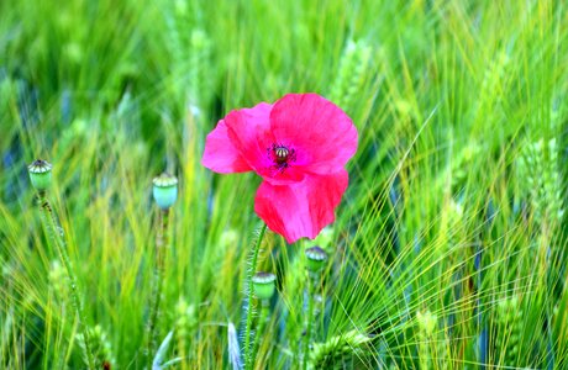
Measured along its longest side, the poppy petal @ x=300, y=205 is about 3.8 cm.
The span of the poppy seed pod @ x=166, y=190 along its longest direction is 1.7 cm.
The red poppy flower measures 6.0 cm across.
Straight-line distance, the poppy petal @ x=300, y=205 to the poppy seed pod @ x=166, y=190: 8.4 cm.
